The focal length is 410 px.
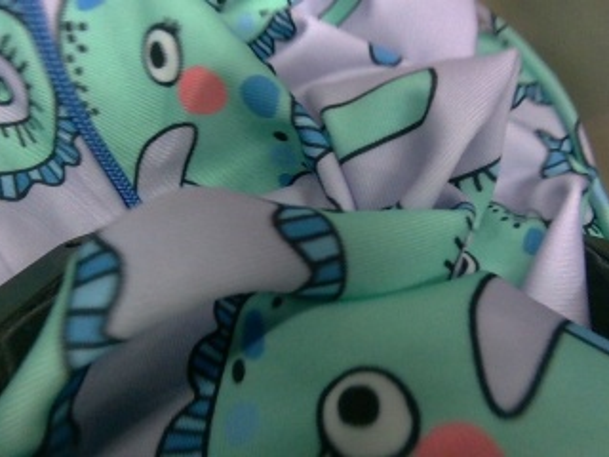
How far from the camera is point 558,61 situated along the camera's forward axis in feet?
0.408

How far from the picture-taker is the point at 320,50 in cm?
11.1

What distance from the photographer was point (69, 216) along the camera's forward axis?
0.358ft

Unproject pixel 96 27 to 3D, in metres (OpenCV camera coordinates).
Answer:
(-0.055, -0.053, 0.107)

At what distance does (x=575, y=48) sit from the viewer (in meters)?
0.126

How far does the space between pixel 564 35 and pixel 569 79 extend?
1.6 centimetres

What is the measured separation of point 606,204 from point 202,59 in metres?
0.111

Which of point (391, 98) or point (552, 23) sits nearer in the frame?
point (391, 98)

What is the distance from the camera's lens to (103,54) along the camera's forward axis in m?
0.107

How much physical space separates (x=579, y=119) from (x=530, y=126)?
0.017 meters

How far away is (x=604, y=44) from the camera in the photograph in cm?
12.5

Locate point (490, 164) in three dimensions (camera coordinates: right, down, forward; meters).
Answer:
(0.045, -0.015, 0.100)

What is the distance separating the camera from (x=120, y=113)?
108mm

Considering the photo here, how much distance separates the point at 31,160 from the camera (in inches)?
4.28

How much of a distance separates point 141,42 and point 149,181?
3.7cm
